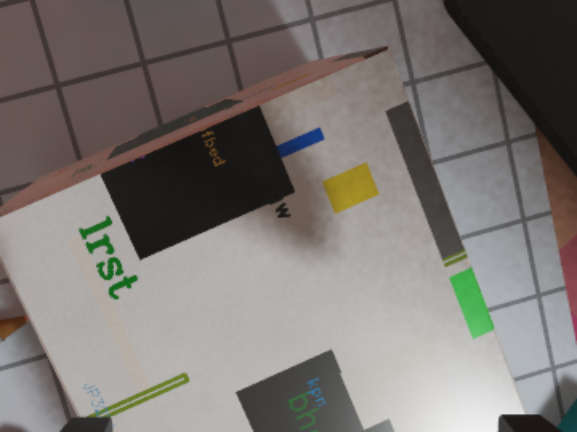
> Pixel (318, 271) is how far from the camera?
~7.4 inches
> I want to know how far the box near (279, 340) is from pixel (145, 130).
~4.4 inches
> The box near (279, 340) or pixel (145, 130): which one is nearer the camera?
The box near (279, 340)
